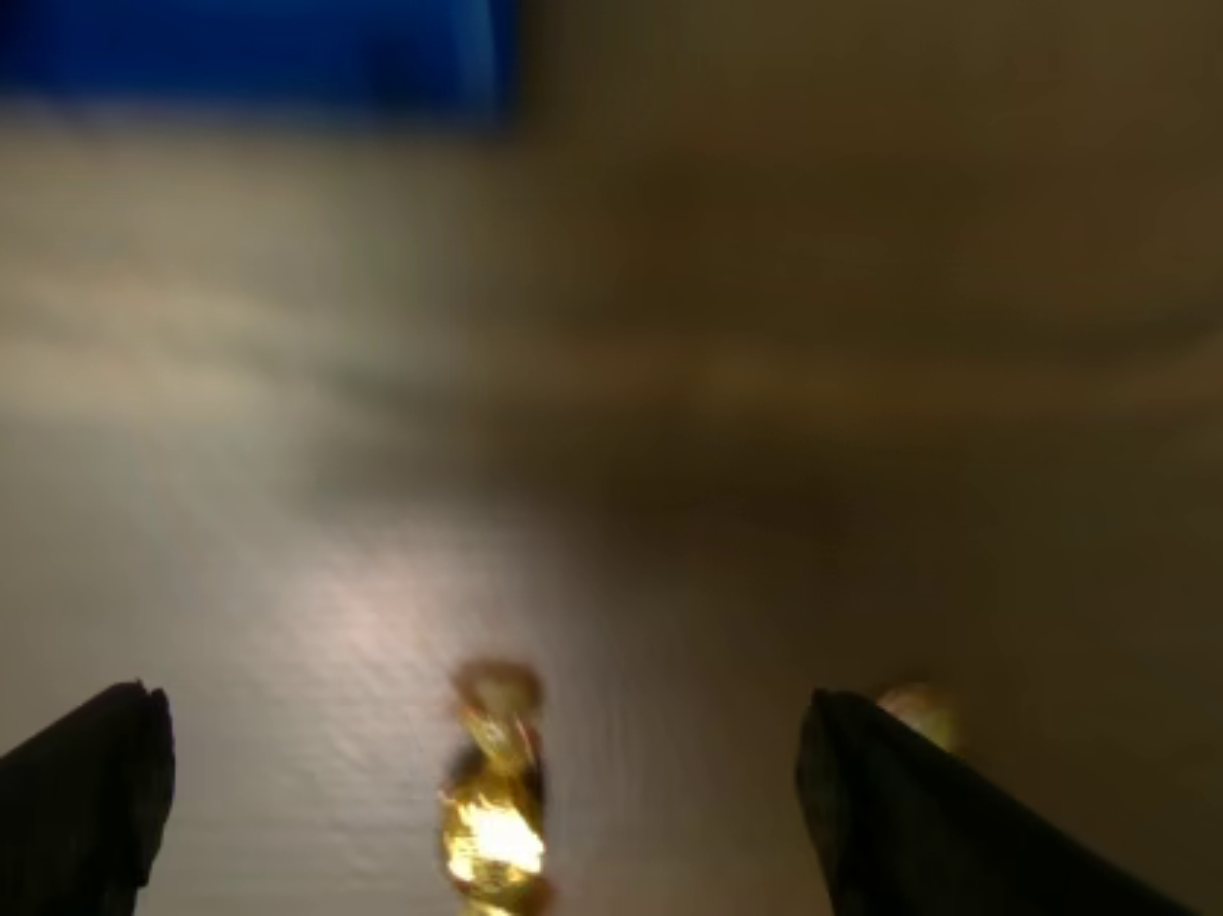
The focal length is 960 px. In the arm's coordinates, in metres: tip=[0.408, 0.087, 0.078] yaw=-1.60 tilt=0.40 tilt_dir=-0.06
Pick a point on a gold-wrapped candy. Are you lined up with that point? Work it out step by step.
Gold-wrapped candy: at (491, 789)
Going straight down, the gripper lands at: (497, 512)
Offset right in the image: about 0.001 m
Offset up in the image: about -0.057 m
Image right, in the arm's axes = (cos(yaw), sin(yaw)) = (cos(-1.60), sin(-1.60)) = (-0.029, -1.000)
Image up, in the arm's axes = (-sin(yaw), cos(yaw)) = (1.000, -0.029)
Move = offset right * image right + offset up * image up = 0.001 * (-0.029, -1.000) + (-0.057) * (1.000, -0.029) = (-0.057, 0.001) m
Goal = tip + move = (0.408, 0.087) + (-0.057, 0.001) = (0.351, 0.088) m
Distance to move = sqrt((-0.057)^2 + 0.001^2) = 0.057 m
Lined up (within 0.02 m)? 0.057 >= 0.02, so no
